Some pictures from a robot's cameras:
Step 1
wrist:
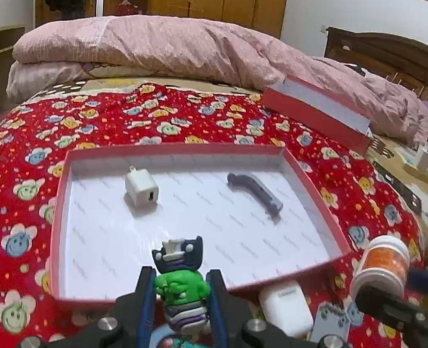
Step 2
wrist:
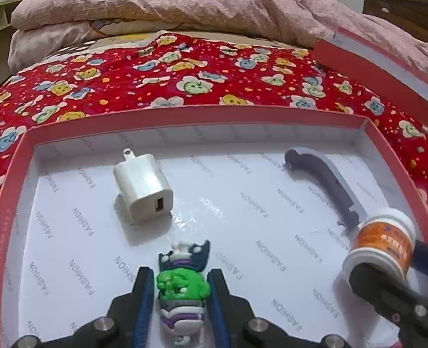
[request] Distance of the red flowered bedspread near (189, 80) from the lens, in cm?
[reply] 26.2
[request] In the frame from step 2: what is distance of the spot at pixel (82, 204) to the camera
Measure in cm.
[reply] 14.4
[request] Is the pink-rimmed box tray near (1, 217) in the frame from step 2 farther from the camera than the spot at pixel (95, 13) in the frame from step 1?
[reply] No.
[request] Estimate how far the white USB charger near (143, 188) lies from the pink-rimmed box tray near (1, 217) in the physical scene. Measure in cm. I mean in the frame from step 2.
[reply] 8.3
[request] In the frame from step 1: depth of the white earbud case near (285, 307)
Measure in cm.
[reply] 18.8
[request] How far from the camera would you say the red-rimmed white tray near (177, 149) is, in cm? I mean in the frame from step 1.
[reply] 30.0
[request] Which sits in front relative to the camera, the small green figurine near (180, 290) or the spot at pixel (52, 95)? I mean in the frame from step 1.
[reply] small green figurine near (180, 290)
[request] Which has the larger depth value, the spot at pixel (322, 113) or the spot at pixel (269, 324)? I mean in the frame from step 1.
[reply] spot at pixel (322, 113)
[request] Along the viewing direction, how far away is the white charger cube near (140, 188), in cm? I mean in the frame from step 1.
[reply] 24.0
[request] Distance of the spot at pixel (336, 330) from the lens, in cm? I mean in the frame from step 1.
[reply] 19.6
